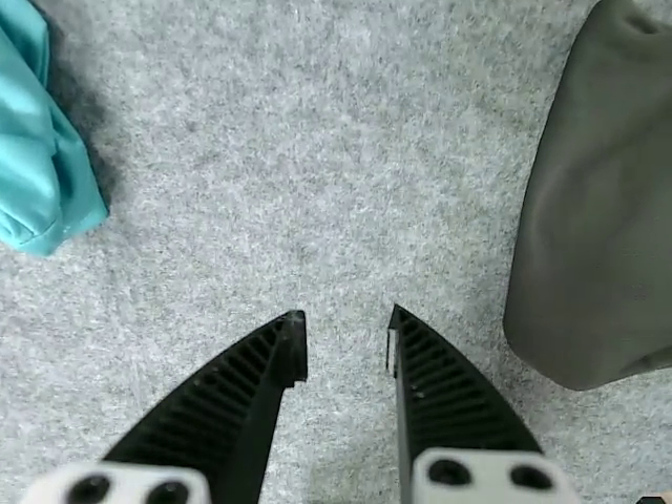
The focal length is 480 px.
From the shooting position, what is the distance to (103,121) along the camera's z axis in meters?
0.194

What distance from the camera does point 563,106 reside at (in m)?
0.191

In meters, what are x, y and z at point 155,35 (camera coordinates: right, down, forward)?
(-0.063, -0.080, 0.182)

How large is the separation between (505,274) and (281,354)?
5.56 inches

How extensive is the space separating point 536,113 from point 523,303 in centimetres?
8.8

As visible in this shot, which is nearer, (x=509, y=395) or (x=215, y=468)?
(x=215, y=468)

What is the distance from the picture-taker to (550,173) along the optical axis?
20.2cm

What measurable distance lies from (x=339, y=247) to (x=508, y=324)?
0.301 feet

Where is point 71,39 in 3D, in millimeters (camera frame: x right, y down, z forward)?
(-96, -79, 182)

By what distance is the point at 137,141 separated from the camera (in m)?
0.197

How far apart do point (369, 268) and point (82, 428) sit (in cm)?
18.1

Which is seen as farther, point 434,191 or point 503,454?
point 434,191

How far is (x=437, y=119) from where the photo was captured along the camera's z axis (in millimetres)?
194

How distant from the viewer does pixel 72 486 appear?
0.232 feet

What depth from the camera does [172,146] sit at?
198 mm

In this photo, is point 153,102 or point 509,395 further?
point 509,395

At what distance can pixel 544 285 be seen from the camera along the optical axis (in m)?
0.223
